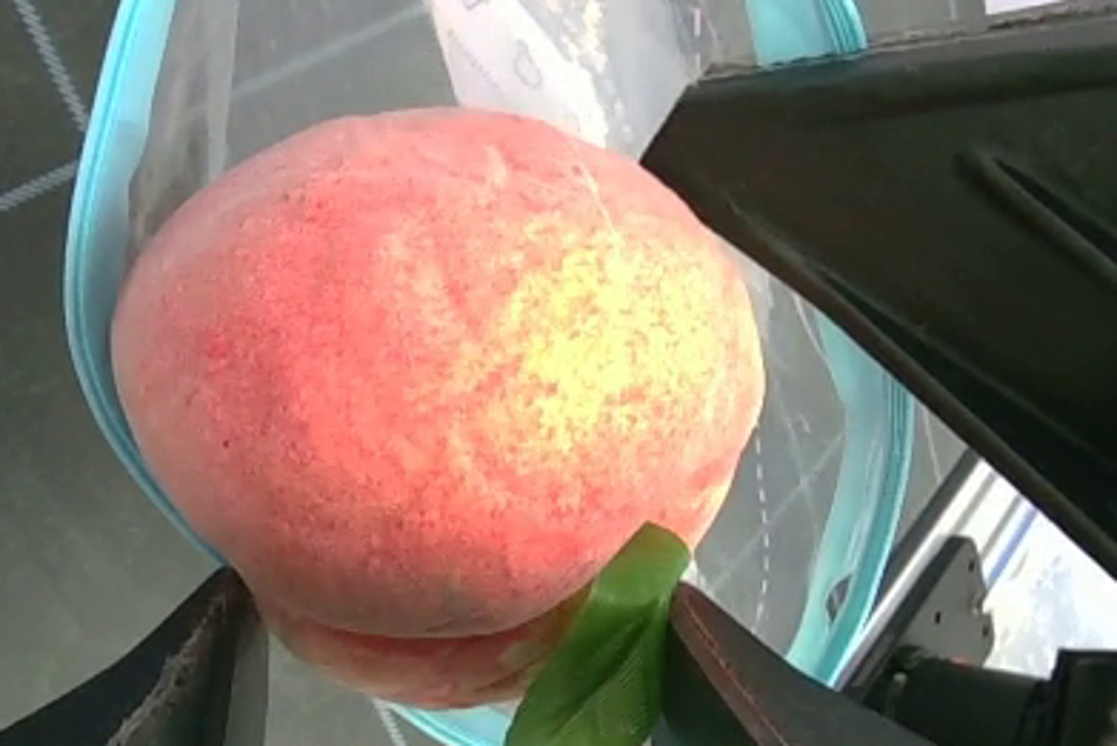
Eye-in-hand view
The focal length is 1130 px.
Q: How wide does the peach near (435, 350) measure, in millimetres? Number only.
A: 66
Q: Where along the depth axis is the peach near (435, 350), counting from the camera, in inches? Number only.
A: 4.4
